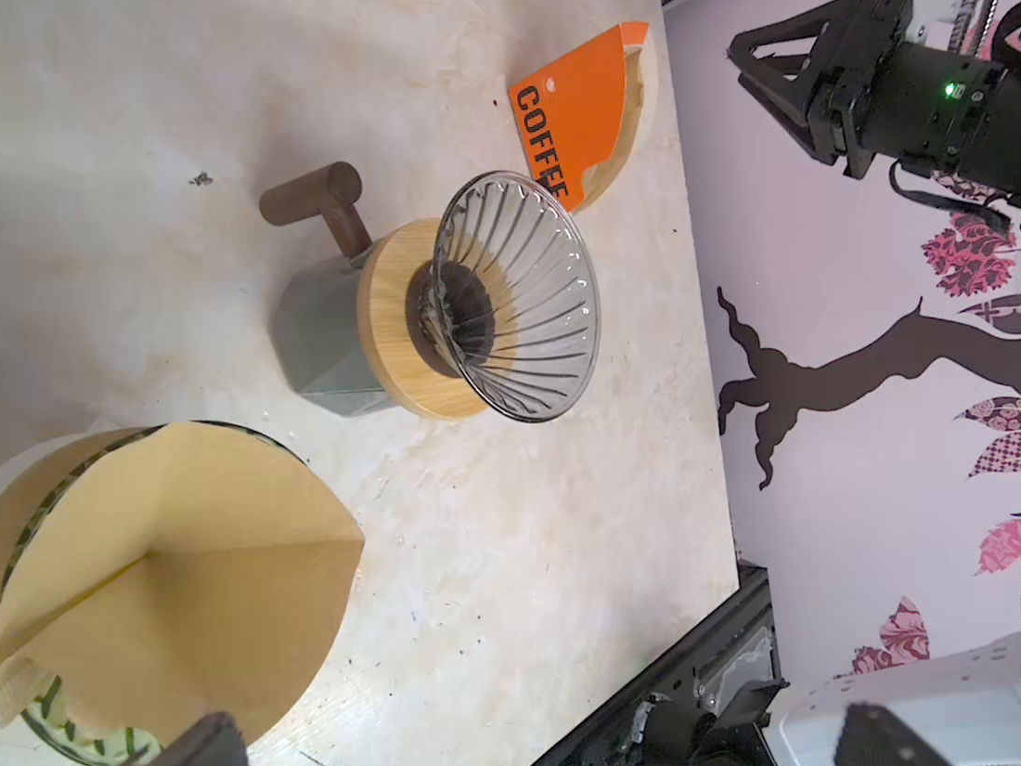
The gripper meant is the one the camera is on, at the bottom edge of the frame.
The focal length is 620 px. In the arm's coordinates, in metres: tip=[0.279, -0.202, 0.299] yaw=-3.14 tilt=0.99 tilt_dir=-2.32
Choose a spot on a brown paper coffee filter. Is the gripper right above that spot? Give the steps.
Brown paper coffee filter: pixel (173, 544)
Where the gripper would land: (163, 631)
Gap right in the image ≈ 0.008 m
Gap up in the image ≈ 0.026 m
Image right, in the arm's axes = (cos(yaw), sin(yaw)) = (cos(-3.14), sin(-3.14)) = (-1.000, -0.002)
Image up, in the arm's axes = (-sin(yaw), cos(yaw)) = (0.002, -1.000)
Move = gap right × image right + gap up × image up = 0.008 × (-1.000, -0.002) + 0.026 × (0.002, -1.000) = (-0.008, -0.026) m
Target = tip + move = (0.279, -0.202) + (-0.008, -0.026) = (0.271, -0.228) m
Length of the move = √((-0.008)² + (-0.026)²) = 0.027 m
Lined up (within 0.02 m)? 0.027 ≥ 0.02, so no
